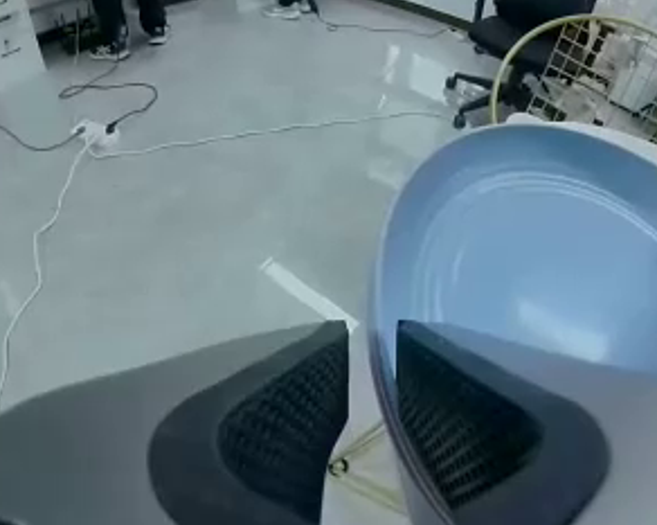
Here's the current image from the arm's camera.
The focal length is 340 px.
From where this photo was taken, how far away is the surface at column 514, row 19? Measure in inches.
Roughly 46.8 inches
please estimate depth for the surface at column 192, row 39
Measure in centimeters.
Roughly 174.0 centimeters
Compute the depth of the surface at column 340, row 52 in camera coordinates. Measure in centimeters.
Roughly 174.4 centimeters
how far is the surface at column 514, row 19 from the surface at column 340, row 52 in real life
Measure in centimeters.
Roughly 101.2 centimeters
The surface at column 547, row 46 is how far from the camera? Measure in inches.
Roughly 41.3 inches
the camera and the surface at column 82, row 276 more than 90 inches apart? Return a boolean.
False
